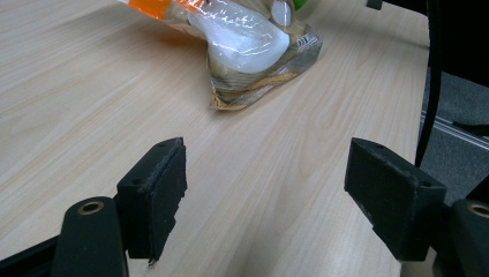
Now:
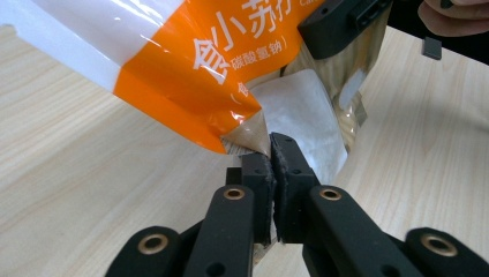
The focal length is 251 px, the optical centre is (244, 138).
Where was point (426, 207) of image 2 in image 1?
[354, 97]
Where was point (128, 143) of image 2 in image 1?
[117, 58]
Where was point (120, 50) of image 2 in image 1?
out of view
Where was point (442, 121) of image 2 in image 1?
[375, 48]
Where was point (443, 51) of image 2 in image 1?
[384, 4]
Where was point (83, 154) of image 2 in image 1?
[81, 64]
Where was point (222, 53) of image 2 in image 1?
out of view
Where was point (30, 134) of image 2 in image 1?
[37, 52]
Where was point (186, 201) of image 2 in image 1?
[163, 91]
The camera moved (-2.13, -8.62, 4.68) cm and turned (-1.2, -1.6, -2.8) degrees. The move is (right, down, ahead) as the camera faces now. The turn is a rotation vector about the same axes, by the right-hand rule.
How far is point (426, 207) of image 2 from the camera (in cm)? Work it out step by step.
In image 1: (354, 97)
Lens distortion: small
With the camera's turn undone = (354, 97) rotated by (1.2, 1.6, 2.8) degrees = (365, 97)
Shift in y = 97 - 207 = -110 px
Pixels from centre = 97 - 138 = -41 px
Depth = (focal length * move down - pixels from centre * move ahead) / shift = (251 * (-8.62) - (-41) * 4.68) / (-110) = (-2163.62 - (-191.88)) / (-110) = -1971.74 / (-110) = 17.9 cm
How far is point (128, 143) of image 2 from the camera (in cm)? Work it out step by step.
In image 1: (117, 58)
Lens distortion: small
With the camera's turn undone = (117, 58) rotated by (1.2, 1.6, 2.8) degrees = (129, 47)
Shift in y = 47 - 143 = -96 px
Pixels from centre = 47 - 138 = -91 px
Depth = (focal length * move down - pixels from centre * move ahead) / shift = (251 * (-8.62) - (-91) * 4.68) / (-96) = (-2163.62 - (-425.88)) / (-96) = -1737.74 / (-96) = 18.1 cm
